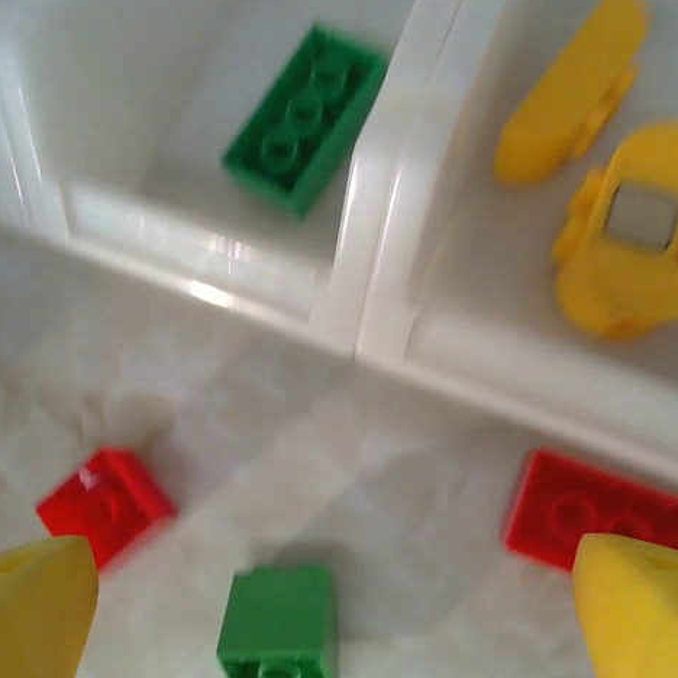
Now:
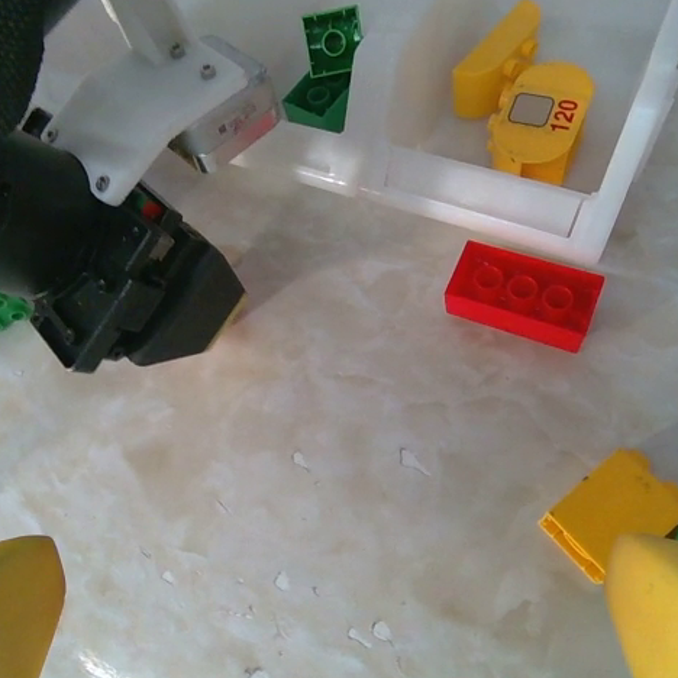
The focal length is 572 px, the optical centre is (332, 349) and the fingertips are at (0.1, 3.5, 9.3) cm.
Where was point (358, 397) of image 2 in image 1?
[369, 669]
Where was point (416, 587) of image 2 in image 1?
out of view
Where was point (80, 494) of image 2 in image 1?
out of view
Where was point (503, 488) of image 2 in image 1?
out of view
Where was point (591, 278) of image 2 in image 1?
out of view
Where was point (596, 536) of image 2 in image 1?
out of view
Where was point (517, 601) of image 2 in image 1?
out of view
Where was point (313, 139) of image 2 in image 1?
[279, 257]
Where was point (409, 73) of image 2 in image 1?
[445, 174]
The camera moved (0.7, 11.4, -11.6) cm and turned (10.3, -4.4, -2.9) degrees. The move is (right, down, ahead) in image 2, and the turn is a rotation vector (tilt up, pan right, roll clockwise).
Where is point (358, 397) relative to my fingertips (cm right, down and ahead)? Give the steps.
Match in image 1: (369, 669)
Lens distortion: small
With the camera's turn undone = (369, 669) rotated by (-10.3, 4.4, 2.9) degrees = (400, 827)
Parallax in y = 827 - 397 = 430 px
Pixels from centre = 827 - 349 = 478 px
Depth = (focal length * move down - pixels from centre * move ahead) / parallax = (572 * 11.4 - 478 * (-11.6)) / 430 = (6520.8 - (-5544.8)) / 430 = 12065.6 / 430 = 28.1 cm
Right of the camera = (x - centre x) * depth / focal length = (358 - 332) * 28.1 / 572 = 1.3 cm
Down from the camera = (y - centre y) * depth / focal length = (397 - 349) * 28.1 / 572 = 2.4 cm
Offset = (right, down, depth) - fingertips = (1.3, 2.4, 28.1) - (0.1, 3.5, 9.3) = (1.2, -1.1, 18.8) cm
Between the fingers? no
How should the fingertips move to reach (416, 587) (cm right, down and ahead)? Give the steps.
Match in image 1: out of view, so can't triangulate
Depth by eye ≈ 23.9 cm
Right of the camera = (x - centre x) * depth / focal length = (416 - 332) * 23.9 / 572 = 3.5 cm
Down from the camera = (y - centre y) * depth / focal length = (587 - 349) * 23.9 / 572 = 9.9 cm
Offset = (right, down, depth) - fingertips = (3.5, 9.9, 23.9) - (0.1, 3.5, 9.3) = (3.4, 6.4, 14.6) cm
Between the fingers? no
